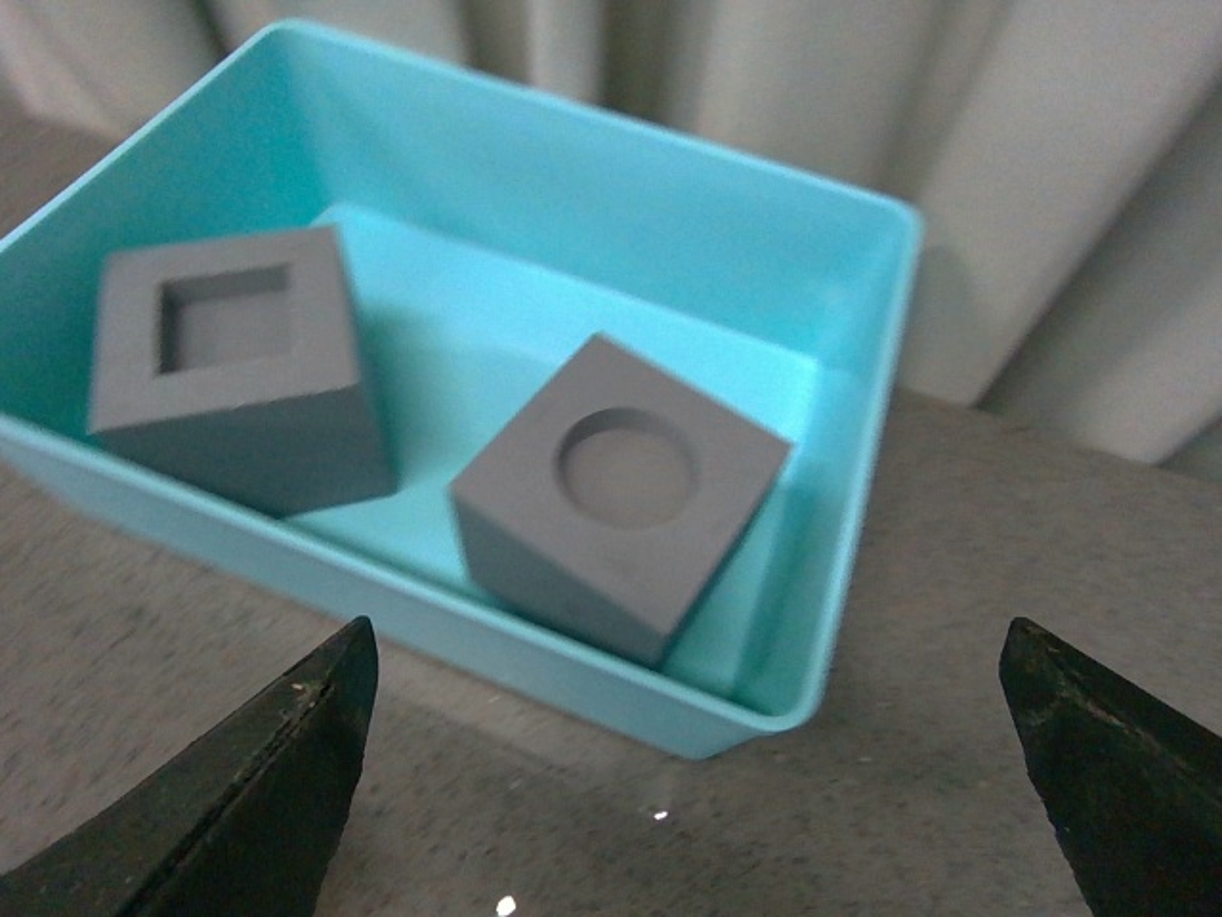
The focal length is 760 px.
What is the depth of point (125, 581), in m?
0.311
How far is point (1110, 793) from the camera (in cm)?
8.1
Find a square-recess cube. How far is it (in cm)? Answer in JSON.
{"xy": [231, 386], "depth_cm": 27.0}
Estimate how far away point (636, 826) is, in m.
0.278
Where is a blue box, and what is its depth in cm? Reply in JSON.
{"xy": [516, 220], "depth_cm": 40.1}
